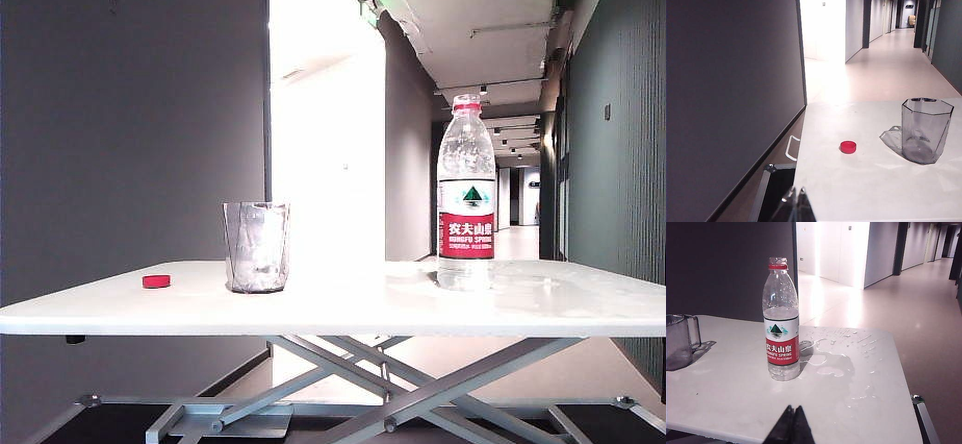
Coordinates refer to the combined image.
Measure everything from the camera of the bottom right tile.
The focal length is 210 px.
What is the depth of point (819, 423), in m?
0.313
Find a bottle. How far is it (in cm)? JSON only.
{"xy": [781, 321], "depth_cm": 36.2}
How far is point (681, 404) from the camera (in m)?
0.351
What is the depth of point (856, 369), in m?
0.454
